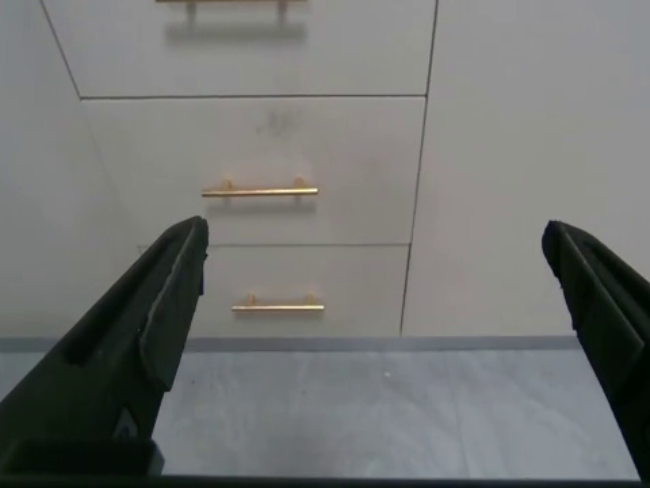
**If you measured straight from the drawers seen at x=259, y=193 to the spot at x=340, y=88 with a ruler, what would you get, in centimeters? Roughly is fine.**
18 cm

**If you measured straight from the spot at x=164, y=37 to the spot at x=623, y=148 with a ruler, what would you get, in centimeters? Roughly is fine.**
59 cm

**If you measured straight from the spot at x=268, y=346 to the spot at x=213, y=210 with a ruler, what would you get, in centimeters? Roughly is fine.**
34 cm

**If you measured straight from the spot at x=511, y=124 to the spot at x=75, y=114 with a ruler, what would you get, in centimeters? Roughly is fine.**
54 cm

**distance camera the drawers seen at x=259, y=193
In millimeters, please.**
620 mm

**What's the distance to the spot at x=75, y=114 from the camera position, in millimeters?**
558 mm

